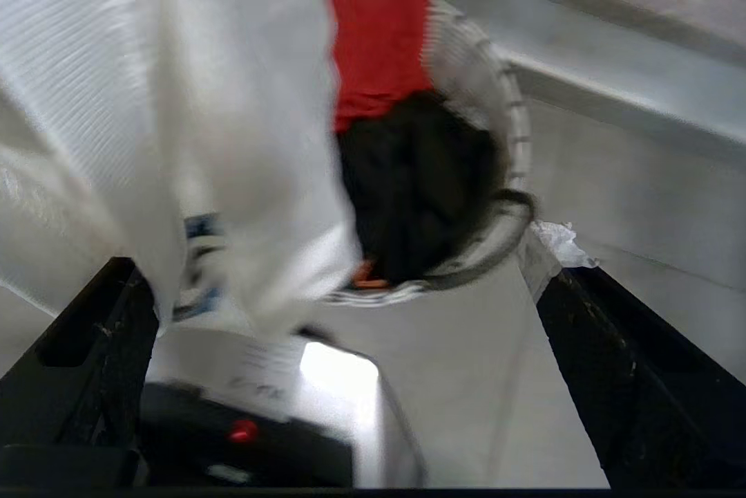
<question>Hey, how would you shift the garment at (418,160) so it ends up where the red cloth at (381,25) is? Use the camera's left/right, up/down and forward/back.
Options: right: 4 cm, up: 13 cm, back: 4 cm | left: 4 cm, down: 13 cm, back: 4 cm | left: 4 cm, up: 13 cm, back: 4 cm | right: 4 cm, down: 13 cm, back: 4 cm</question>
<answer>left: 4 cm, up: 13 cm, back: 4 cm</answer>
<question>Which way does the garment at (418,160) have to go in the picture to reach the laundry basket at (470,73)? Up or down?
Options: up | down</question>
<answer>up</answer>
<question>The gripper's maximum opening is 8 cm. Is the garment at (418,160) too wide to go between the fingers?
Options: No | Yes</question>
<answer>Yes</answer>
